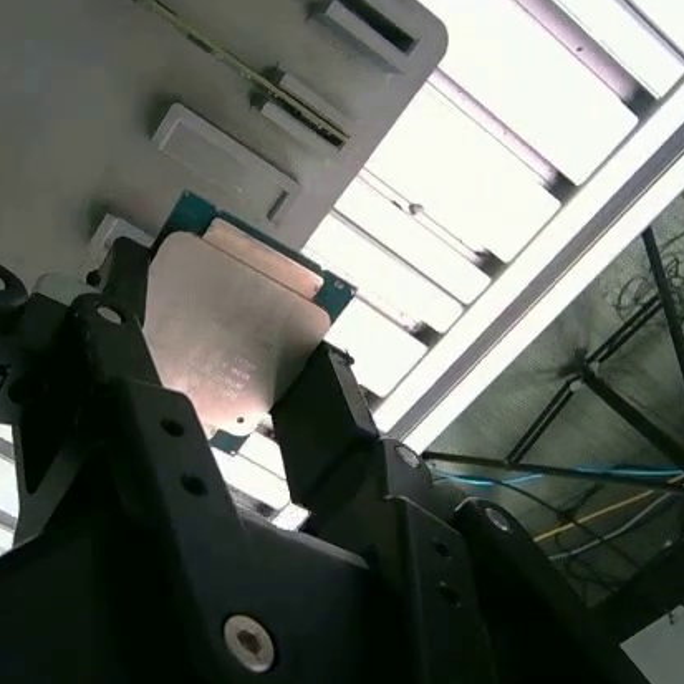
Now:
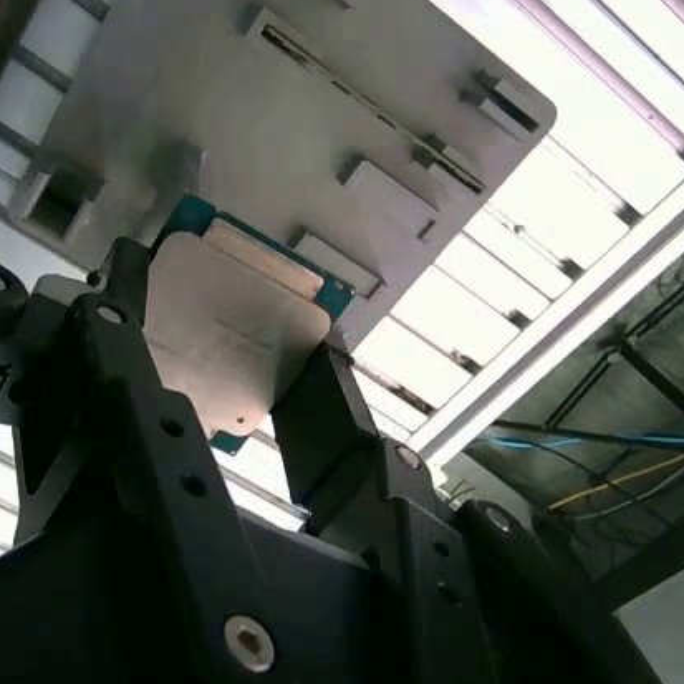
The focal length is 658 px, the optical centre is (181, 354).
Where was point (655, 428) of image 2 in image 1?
[622, 459]
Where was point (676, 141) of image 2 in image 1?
[617, 83]
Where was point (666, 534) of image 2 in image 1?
[640, 573]
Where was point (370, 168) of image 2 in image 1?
[188, 115]
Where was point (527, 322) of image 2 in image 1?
[437, 337]
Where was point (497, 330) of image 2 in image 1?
[398, 349]
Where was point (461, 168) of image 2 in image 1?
[310, 108]
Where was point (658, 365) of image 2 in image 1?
[622, 392]
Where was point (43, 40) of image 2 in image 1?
out of view
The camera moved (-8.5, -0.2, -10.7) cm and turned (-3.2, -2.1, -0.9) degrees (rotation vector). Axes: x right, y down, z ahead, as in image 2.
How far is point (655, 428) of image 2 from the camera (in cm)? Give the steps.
Match in image 1: (622, 459)
Lens distortion: small
Corrected for the turn = (622, 459) rotated by (3.2, 2.1, 0.9) degrees = (653, 431)
Disparity in y = 431 - 428 = 3 px, too small to triangulate
Depth: about 140.3 cm
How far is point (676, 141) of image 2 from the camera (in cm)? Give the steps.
Match in image 1: (617, 83)
Lens distortion: too large to triangulate
Depth: about 34.3 cm
